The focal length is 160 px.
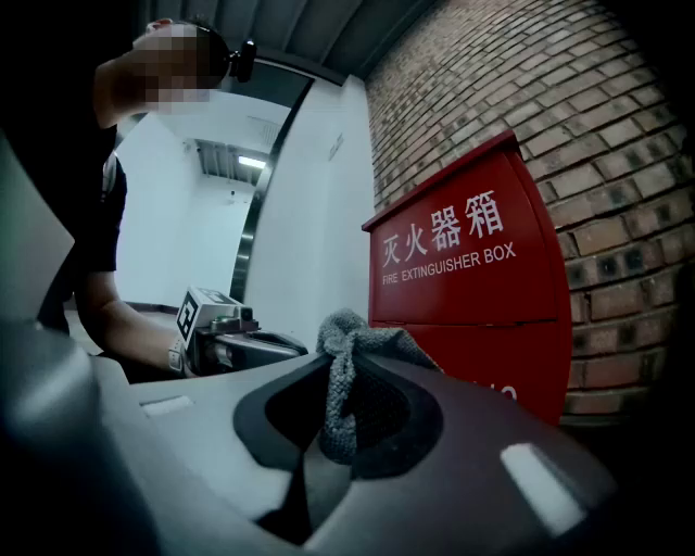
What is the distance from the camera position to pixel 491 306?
0.16 meters

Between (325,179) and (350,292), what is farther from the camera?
(325,179)

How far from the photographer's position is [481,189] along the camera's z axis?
0.585 feet

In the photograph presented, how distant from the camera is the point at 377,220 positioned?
1.190ft

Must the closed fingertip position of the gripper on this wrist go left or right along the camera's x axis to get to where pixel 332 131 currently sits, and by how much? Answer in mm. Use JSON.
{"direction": "left", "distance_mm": 73}

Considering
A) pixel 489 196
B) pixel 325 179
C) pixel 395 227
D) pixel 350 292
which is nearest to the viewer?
pixel 489 196

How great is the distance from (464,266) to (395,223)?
0.543 ft

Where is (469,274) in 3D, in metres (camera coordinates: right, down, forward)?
(0.164, 0.004, 0.187)

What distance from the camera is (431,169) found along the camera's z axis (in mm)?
474

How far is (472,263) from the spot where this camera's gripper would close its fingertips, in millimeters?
202

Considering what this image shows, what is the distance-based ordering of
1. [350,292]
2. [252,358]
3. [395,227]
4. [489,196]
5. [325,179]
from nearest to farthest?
[252,358] < [489,196] < [395,227] < [350,292] < [325,179]

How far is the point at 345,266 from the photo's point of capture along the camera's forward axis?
2.178 ft

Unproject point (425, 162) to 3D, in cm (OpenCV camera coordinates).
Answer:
(29.0, -39.6, 49.8)

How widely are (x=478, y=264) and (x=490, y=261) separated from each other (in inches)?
0.63

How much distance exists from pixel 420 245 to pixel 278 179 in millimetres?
738

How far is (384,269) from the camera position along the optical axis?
326 millimetres

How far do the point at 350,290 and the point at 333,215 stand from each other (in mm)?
346

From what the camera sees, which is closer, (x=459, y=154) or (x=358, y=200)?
(x=459, y=154)

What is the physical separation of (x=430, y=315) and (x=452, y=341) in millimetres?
49

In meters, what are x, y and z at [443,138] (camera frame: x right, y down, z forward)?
(0.345, -0.466, 0.431)

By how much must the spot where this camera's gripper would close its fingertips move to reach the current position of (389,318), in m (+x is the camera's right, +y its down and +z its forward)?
(0.089, 0.035, 0.188)

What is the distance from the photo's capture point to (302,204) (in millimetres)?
724

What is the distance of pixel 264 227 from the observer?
0.64m

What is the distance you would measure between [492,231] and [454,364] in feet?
0.59

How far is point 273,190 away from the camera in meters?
0.68

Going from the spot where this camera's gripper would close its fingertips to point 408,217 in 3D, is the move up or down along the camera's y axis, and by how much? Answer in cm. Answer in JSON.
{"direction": "up", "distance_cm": 15.4}

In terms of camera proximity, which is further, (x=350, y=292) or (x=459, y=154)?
(x=350, y=292)
